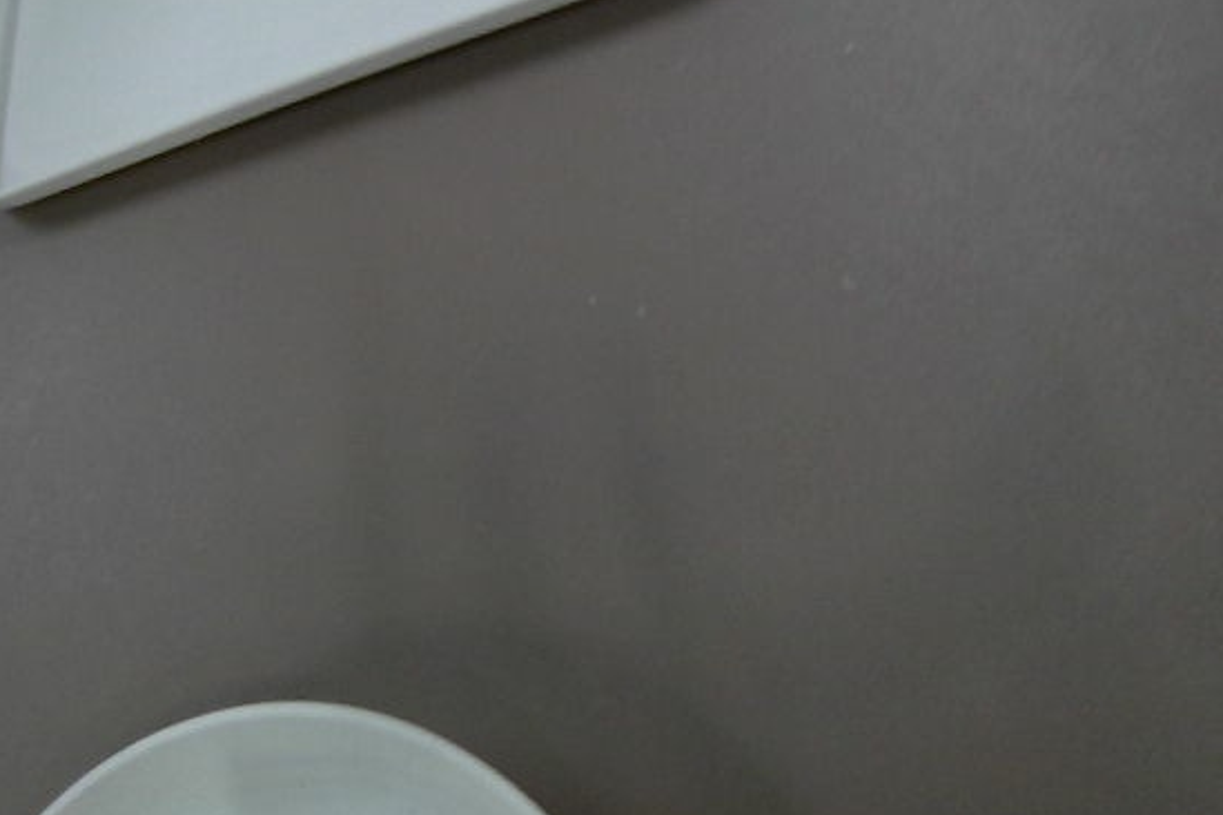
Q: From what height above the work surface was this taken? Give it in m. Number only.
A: 0.239
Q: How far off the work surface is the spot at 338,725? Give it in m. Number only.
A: 0.019
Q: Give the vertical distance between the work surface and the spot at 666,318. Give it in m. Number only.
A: 0.000
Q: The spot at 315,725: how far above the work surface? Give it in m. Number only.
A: 0.019
